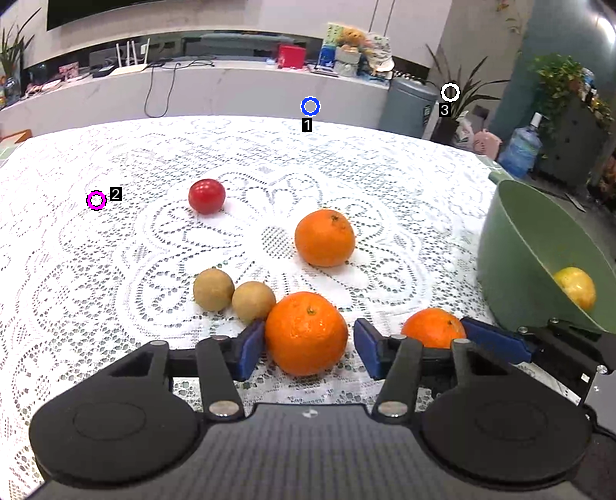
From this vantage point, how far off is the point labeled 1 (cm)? 136.4 cm
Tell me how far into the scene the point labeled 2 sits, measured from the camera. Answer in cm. 22.5 cm
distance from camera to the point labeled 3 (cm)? 144.5 cm
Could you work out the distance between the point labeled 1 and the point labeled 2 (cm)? 137.2 cm
